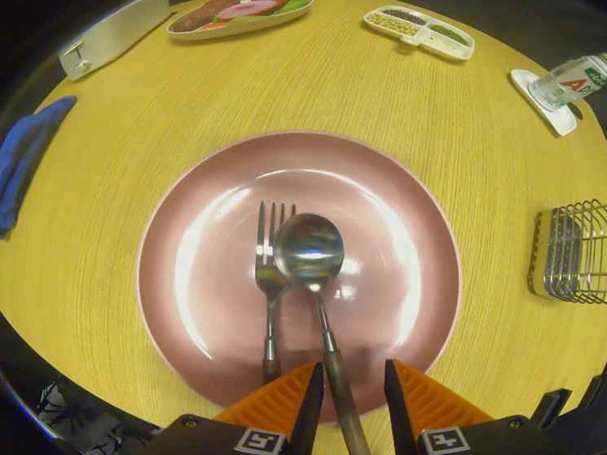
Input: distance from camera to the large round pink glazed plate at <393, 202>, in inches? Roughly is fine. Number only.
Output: 7
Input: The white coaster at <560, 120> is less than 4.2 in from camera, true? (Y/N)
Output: N
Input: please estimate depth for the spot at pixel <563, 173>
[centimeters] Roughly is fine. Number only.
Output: 23
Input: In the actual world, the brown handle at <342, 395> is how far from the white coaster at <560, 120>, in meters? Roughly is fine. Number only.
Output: 0.51
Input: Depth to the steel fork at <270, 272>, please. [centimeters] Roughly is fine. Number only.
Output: 17
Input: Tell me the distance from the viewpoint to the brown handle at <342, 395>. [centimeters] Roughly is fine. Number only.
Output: 12
